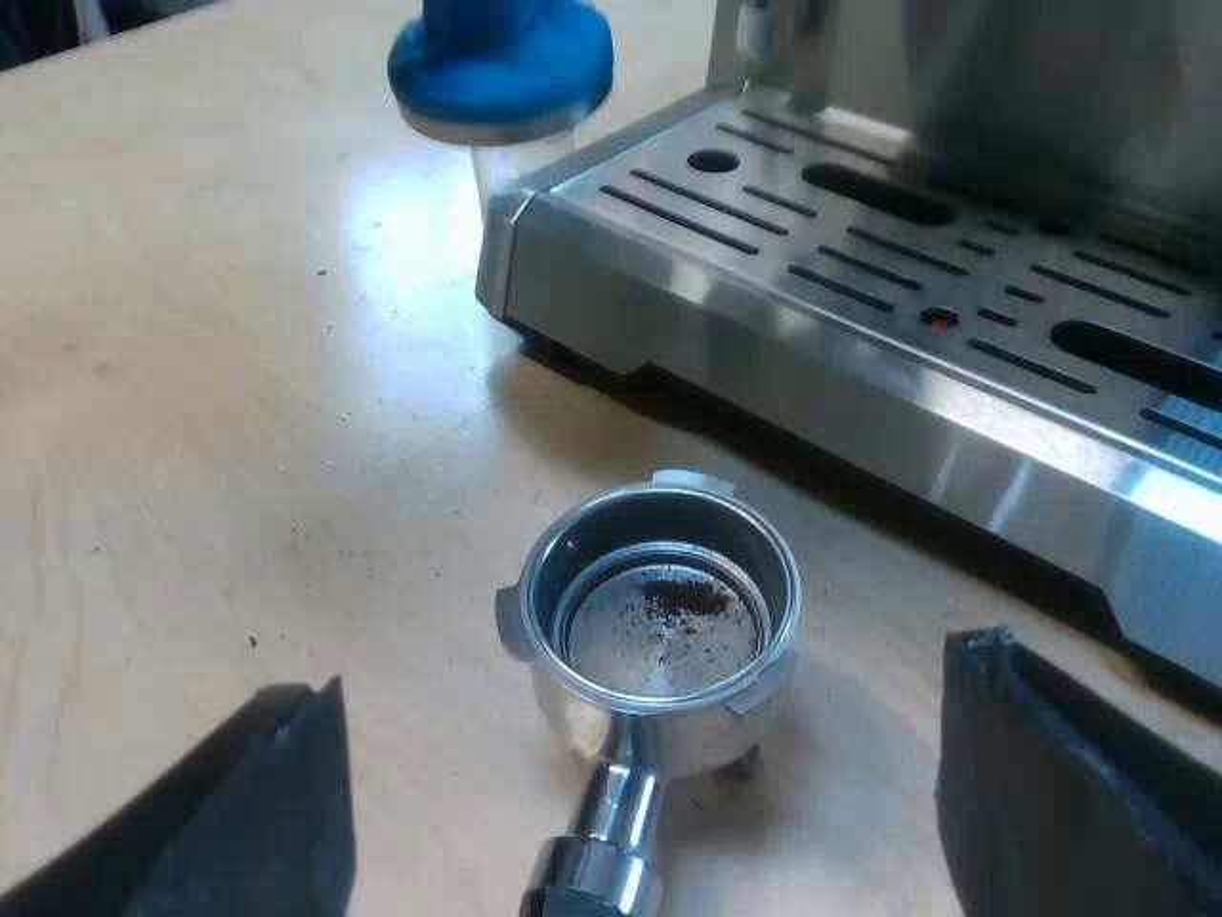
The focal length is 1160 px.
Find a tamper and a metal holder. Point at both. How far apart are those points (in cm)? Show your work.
Tamper: pixel (501, 67), depth ≈ 25.2 cm
Metal holder: pixel (659, 621), depth ≈ 26.4 cm
Difference in the image plane ≈ 12.5 cm
Depth difference = 26.4 − 25.2 = 1.2 cm
Distance = √(difference in the image plane² + depth difference²) = √(12.5² + 1.2²) = 12.6 cm
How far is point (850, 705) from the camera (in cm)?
30.3
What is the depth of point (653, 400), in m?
0.40
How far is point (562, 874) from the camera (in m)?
0.23
